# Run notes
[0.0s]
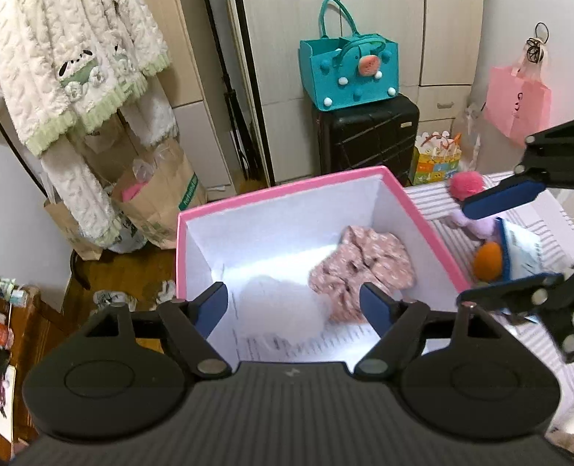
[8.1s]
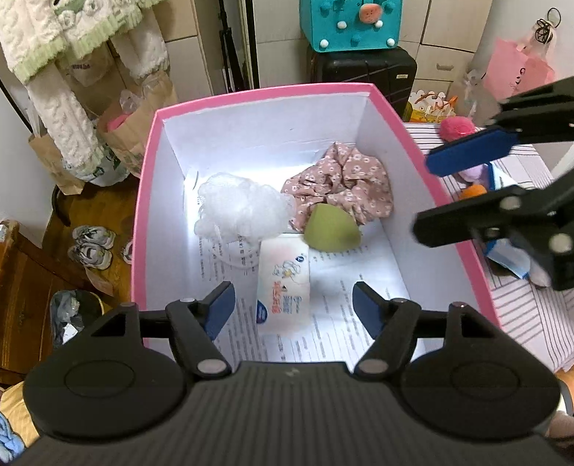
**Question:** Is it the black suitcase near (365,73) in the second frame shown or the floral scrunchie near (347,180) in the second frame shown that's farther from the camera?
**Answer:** the black suitcase

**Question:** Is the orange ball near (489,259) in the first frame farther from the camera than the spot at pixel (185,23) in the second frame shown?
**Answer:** nope

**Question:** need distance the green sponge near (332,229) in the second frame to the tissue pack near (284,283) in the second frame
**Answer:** ~5.9 cm

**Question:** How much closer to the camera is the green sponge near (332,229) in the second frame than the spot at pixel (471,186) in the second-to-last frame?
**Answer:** 9.6 cm

